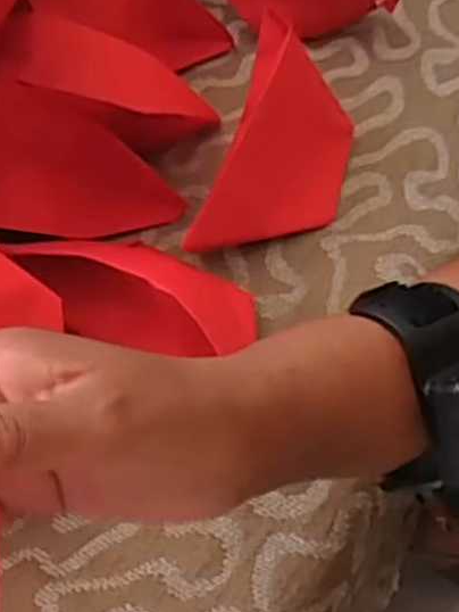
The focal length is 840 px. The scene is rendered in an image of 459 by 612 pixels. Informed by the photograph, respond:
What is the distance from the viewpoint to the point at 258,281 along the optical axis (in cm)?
45.4

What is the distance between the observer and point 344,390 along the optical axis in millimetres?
284

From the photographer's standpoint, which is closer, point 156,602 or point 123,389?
point 123,389

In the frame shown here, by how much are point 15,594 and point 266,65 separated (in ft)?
1.101

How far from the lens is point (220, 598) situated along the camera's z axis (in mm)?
369

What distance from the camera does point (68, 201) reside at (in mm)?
477

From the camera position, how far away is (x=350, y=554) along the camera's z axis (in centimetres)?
39.8

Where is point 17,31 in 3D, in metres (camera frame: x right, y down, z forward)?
(-0.113, -0.144, 0.460)

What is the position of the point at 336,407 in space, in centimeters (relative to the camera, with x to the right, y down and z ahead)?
(3.6, 3.4, 28.2)

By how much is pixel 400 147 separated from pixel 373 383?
0.267 meters

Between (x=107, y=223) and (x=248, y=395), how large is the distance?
0.245 meters

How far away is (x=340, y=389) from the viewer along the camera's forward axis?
284 millimetres

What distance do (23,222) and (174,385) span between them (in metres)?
0.254

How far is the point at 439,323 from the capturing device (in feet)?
0.986

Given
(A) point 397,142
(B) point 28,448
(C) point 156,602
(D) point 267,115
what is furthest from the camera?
(A) point 397,142

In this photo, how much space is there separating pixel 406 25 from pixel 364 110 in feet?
0.267

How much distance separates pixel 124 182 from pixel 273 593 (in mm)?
237

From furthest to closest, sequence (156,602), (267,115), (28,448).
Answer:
(267,115), (156,602), (28,448)

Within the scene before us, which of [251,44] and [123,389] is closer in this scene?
[123,389]

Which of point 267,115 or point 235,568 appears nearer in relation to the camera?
point 235,568

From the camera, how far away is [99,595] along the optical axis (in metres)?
0.363

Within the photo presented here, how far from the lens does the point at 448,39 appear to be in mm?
576

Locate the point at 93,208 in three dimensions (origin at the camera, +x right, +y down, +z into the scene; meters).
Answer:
(-0.077, -0.054, 0.481)
